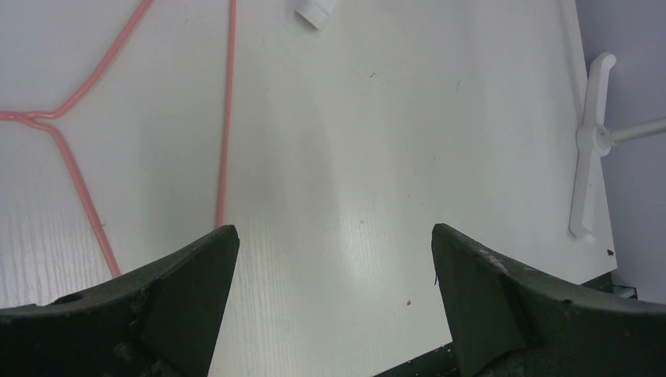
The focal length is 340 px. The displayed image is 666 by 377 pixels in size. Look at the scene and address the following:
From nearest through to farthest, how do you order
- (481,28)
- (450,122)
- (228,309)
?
(228,309)
(450,122)
(481,28)

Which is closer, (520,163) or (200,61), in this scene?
(200,61)

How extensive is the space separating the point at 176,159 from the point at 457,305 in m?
0.229

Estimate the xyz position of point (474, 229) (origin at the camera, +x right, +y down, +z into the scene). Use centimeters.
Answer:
(17.1, 5.0, 42.4)

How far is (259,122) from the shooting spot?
0.298m

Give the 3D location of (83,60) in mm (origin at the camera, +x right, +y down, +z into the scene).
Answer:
(-180, -91, 237)

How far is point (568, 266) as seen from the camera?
20.57 inches

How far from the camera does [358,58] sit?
36.0 centimetres

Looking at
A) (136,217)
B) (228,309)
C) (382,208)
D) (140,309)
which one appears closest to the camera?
(140,309)

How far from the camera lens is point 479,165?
1.448ft

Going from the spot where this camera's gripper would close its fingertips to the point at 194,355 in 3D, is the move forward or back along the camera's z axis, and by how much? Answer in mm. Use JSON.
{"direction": "back", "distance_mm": 47}

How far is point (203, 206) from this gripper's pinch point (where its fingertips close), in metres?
0.158

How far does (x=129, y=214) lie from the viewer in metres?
0.241

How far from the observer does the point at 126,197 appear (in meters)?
0.242

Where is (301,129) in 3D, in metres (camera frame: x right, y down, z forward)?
(-0.035, -0.056, 0.317)

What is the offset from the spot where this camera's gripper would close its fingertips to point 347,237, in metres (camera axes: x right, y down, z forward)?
(0.011, 0.028, 0.181)

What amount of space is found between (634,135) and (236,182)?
1.979 ft

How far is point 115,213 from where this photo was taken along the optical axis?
23.7 cm

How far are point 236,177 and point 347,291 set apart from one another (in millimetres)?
149

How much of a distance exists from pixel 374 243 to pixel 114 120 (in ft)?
0.809

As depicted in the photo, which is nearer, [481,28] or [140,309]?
[140,309]

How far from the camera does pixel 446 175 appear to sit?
40.8cm

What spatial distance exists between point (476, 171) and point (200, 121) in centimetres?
33.3

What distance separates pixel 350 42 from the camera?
35.7 centimetres

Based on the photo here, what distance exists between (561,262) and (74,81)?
625mm

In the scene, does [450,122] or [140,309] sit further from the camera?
[450,122]

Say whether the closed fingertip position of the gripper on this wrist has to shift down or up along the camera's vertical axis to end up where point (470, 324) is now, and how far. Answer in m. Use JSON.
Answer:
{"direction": "down", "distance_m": 0.025}
